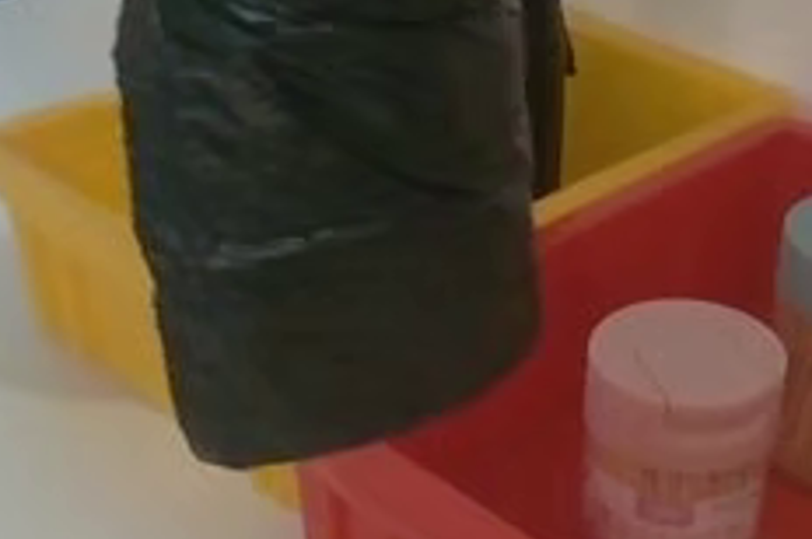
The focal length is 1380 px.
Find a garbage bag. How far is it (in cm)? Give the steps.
Pixel: (316, 22)
Opposite edges: (121, 31), (516, 3)
Size in pixels = sqrt((516 - 121)^2 + (31 - 3)^2) = 396 px
Real size: about 5.3 cm
Distance from the camera = focal length * real size / size in pixels = 1380 * 5.3 / 396 = 18.5 cm
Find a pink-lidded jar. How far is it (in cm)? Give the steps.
Pixel: (680, 372)
Opposite edges: (588, 461), (763, 473)
Size in pixels = sqrt((763 - 588)^2 + (473 - 461)^2) = 175 px
Real size: about 4.3 cm
Distance from the camera = focal length * real size / size in pixels = 1380 * 4.3 / 175 = 33.9 cm
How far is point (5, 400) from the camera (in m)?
0.449
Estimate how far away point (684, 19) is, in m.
0.527
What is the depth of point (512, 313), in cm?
20.5
